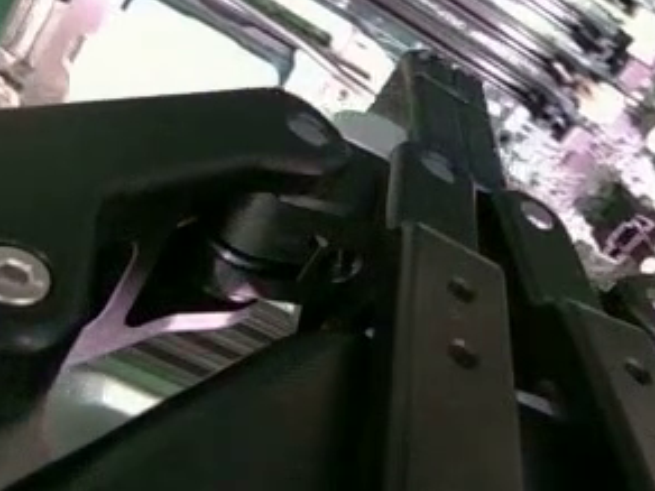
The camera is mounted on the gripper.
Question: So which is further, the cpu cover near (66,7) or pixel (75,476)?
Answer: The cpu cover near (66,7).

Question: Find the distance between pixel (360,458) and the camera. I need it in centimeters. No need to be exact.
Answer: 8cm.

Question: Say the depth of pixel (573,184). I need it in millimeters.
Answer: 238mm.

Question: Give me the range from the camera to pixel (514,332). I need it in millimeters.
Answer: 111mm.

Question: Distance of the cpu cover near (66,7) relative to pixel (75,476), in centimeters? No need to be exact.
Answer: 16cm.

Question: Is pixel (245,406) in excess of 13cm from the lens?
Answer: Nope.

